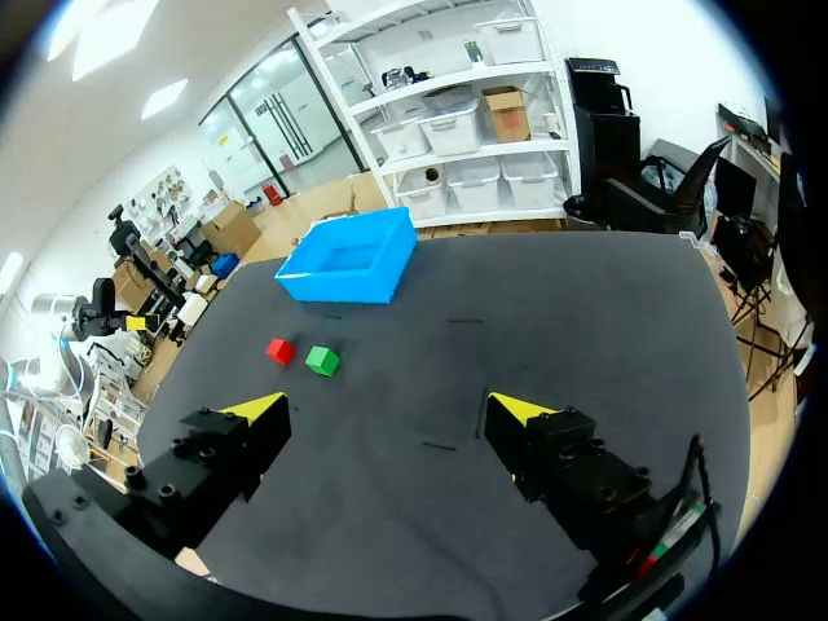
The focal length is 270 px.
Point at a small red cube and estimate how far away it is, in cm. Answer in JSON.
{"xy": [280, 349], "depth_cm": 40.1}
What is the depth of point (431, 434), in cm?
26.0
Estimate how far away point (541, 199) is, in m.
1.263
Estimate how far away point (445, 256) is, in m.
0.441
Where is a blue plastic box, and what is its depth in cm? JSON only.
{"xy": [352, 258], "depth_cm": 54.3}
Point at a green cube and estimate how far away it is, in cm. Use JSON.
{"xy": [324, 361], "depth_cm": 35.1}
